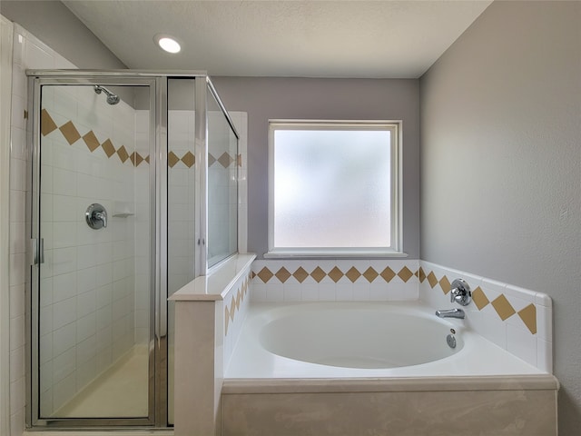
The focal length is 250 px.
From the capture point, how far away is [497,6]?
1215 mm

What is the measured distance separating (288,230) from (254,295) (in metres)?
0.56

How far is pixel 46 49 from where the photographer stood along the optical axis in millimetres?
1206

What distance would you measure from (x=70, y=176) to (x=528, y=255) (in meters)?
2.20

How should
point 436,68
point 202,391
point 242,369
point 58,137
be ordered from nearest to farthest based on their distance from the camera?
point 202,391 < point 242,369 < point 58,137 < point 436,68

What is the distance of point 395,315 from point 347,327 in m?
0.34

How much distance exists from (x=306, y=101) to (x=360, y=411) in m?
1.88

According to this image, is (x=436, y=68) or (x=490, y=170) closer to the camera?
(x=490, y=170)

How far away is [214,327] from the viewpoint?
87 cm

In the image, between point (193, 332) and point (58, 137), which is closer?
point (193, 332)

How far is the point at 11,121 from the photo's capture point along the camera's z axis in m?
1.08

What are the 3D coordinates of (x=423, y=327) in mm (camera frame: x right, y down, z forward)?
(865, 712, 1648)

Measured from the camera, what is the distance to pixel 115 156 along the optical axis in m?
1.50

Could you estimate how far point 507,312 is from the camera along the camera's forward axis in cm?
117

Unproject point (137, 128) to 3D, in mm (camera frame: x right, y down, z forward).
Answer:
(-803, -469, 1330)

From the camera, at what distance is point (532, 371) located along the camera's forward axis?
1014 mm

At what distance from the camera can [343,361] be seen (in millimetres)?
1727

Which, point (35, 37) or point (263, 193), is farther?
point (263, 193)

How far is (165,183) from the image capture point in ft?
3.95

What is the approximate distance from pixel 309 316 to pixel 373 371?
76 cm

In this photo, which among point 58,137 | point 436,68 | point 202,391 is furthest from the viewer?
point 436,68

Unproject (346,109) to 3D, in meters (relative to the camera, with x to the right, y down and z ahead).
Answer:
(0.43, -0.83, 1.93)

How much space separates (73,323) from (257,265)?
3.55 ft
